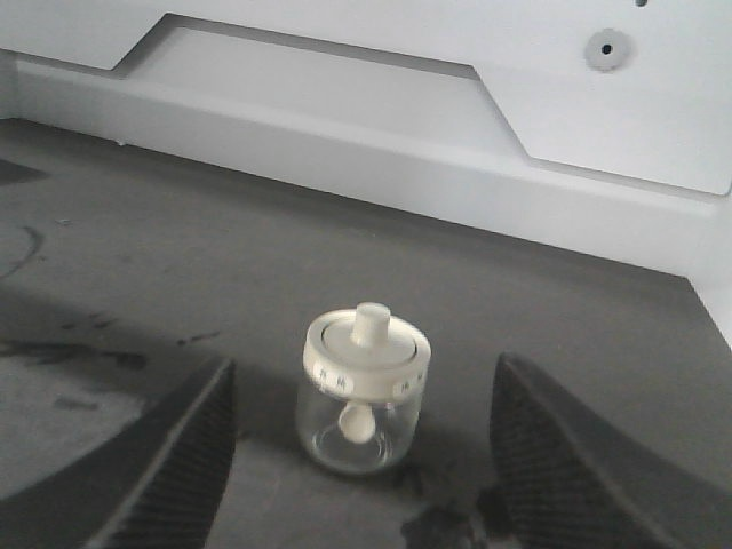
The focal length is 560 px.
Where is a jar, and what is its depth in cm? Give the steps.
Position in the image: (364, 390)
Edge pixels: (342, 474), (377, 303)
Size in pixels = √((377 − 342)² + (474 − 303)²) = 175 px
Real size ≈ 11.2 cm
Distance from the camera = focal length × real size / size in pixels = 560 × 11.2 / 175 = 35.8 cm
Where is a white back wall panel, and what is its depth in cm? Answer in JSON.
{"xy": [378, 109], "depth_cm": 88.2}
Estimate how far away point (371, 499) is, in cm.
34.9
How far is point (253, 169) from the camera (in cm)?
99.2
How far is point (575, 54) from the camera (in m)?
0.76
